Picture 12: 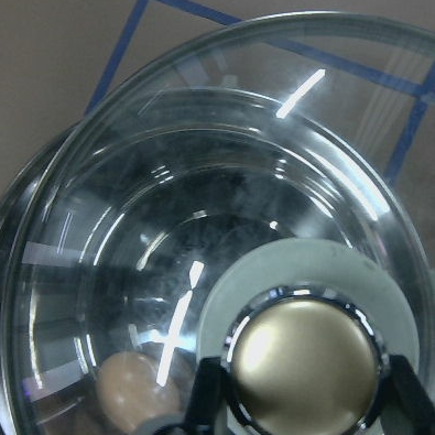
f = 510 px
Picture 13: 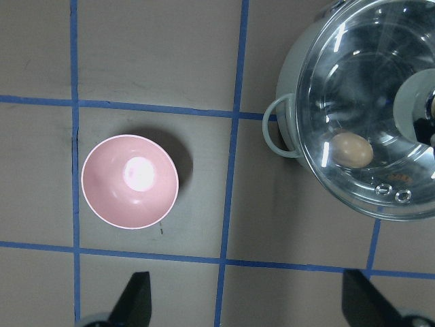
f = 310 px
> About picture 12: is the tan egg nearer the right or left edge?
left
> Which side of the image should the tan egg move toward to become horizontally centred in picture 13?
left
